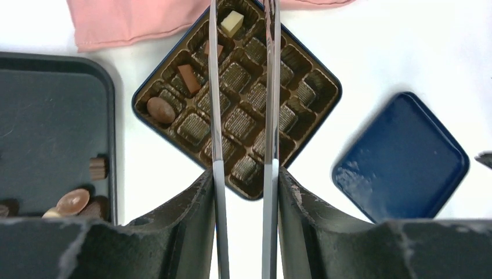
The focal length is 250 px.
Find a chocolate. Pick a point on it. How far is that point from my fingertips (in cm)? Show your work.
Where the fingertips would meet: at (246, 172), depth: about 14.9 cm
Chocolate: at (72, 203), depth: about 28.7 cm
Ahead = object depth - fingertip depth = 28.7 - 14.9 = 13.8 cm
Right of the fingertips: about -20.3 cm
Down from the fingertips: about 5.4 cm
Straight-line distance = sqrt(ahead^2 + right^2 + down^2) = sqrt(13.8^2 + (-20.3)^2 + 5.4^2) = 25.1 cm
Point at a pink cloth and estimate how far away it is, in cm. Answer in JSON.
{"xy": [113, 22], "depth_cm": 27.8}
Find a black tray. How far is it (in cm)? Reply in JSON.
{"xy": [57, 88], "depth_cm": 29.1}
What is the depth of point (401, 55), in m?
0.380
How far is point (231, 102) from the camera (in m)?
0.296
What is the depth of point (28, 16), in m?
0.282
